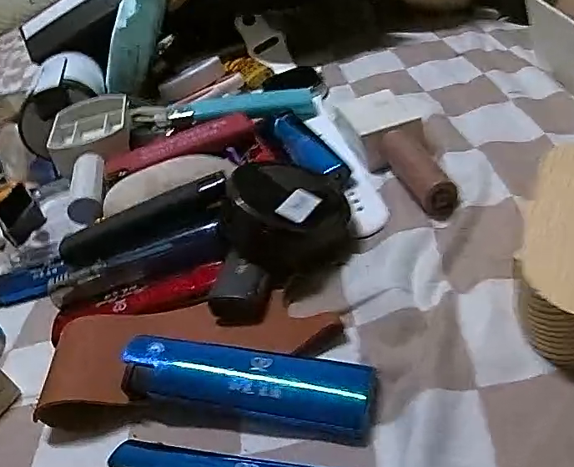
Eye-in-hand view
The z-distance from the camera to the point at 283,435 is 5.5 inches.
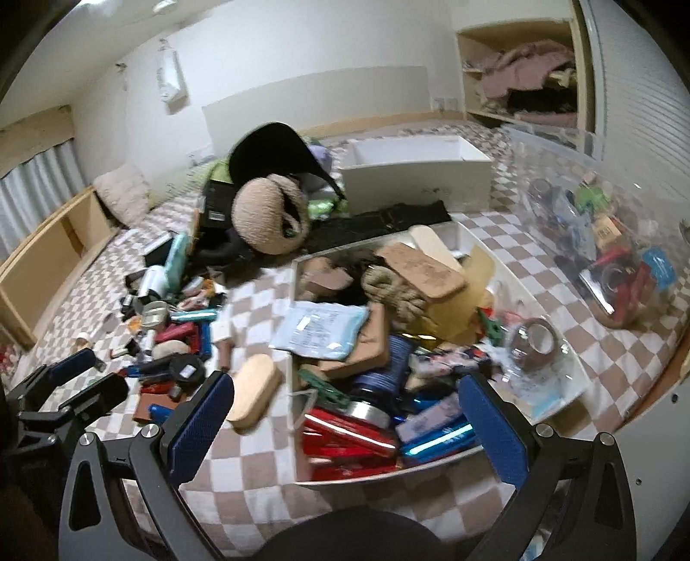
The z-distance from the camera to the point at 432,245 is 13.2 inches.
